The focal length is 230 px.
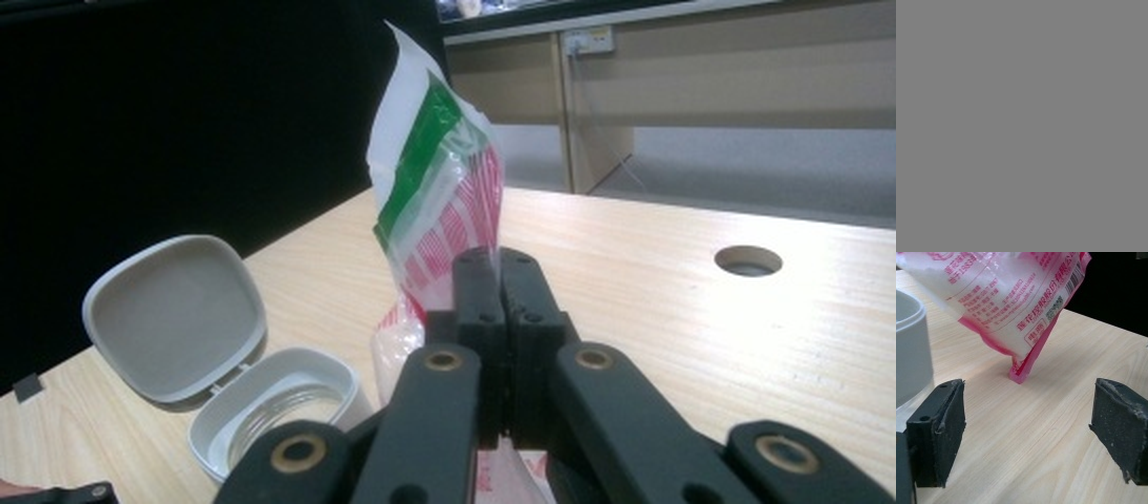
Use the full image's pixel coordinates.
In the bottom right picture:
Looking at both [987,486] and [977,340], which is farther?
[977,340]

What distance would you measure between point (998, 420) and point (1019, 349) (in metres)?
0.066

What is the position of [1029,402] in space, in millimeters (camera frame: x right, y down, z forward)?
(7, 23, 211)

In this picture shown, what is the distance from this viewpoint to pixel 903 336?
0.086 metres

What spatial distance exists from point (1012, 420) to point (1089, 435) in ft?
0.210

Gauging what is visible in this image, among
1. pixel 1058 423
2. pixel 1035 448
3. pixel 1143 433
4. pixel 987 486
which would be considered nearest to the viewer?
pixel 1143 433

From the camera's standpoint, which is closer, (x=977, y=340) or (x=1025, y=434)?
(x=1025, y=434)

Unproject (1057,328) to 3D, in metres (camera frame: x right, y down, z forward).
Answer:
(0.053, -0.076, 0.350)

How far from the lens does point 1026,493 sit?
0.144 metres

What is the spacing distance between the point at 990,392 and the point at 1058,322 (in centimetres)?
20.3

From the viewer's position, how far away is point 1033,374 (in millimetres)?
247

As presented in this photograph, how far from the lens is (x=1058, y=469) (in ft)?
0.525

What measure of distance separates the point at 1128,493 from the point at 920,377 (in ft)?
0.488

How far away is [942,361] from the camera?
9.64 inches

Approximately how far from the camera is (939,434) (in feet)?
0.227

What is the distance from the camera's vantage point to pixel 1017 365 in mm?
230

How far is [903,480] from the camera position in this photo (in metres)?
0.051
